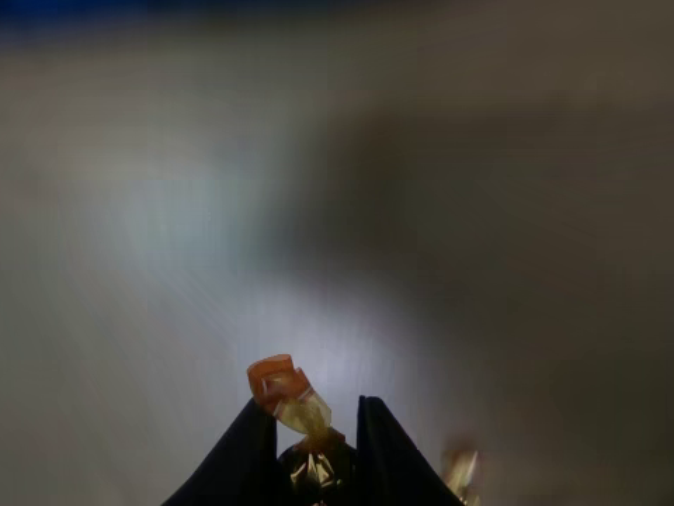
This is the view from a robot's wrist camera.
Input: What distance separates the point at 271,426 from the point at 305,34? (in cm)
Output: 16.9 cm.
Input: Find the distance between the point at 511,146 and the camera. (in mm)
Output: 204 mm.
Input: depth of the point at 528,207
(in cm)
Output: 20.8 cm.
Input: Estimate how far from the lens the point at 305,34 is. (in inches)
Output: 7.7 in.
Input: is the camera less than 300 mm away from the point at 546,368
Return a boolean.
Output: True
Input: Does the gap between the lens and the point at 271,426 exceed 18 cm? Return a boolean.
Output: False
